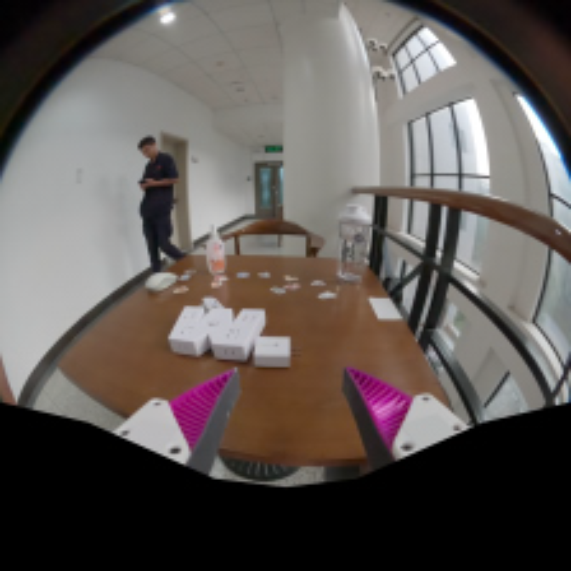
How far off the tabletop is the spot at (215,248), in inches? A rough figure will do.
Measured up from the tabletop, the spot at (215,248) is at 3 inches.
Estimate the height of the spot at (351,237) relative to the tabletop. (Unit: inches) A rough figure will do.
Relative to the tabletop, the height of the spot at (351,237) is 5 inches.
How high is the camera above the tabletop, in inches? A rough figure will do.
The camera is 9 inches above the tabletop.
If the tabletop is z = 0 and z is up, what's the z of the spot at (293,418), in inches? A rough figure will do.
Measured up from the tabletop, the spot at (293,418) is at 0 inches.
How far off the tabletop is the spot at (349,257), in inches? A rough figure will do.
Measured up from the tabletop, the spot at (349,257) is at 3 inches.
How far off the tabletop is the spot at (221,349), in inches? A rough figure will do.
The spot at (221,349) is 1 inch above the tabletop.
